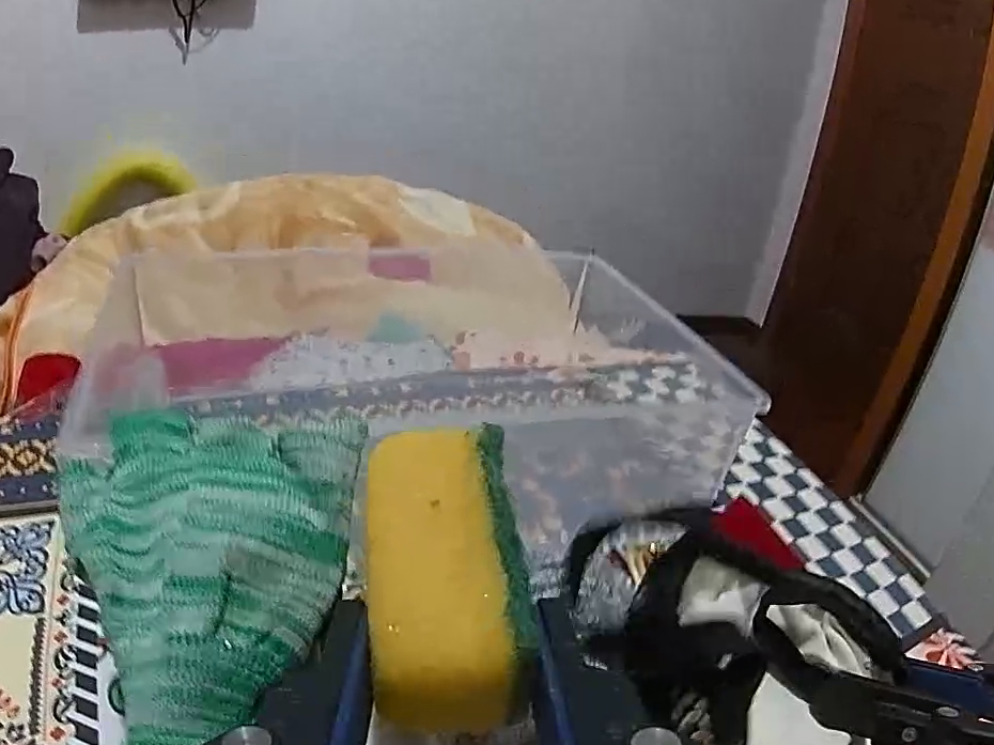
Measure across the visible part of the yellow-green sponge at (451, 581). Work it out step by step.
Physical size ≈ 2.8 cm
Endpoints: (367, 587), (527, 576)
Size in the image = sqrt((527 - 367)^2 + (587 - 576)^2) = 160 px
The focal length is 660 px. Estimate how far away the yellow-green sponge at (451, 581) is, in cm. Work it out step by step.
Distance from the camera = focal length * physical size / size in the image = 660 * 2.8 / 160 = 11.5 cm
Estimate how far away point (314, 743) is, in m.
0.08
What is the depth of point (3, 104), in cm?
106.9
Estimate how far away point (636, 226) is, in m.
1.94
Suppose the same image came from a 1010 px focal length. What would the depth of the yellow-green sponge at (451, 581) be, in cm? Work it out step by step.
Distance from the camera = focal length * physical size / size in the image = 1010 * 2.8 / 160 = 17.7 cm
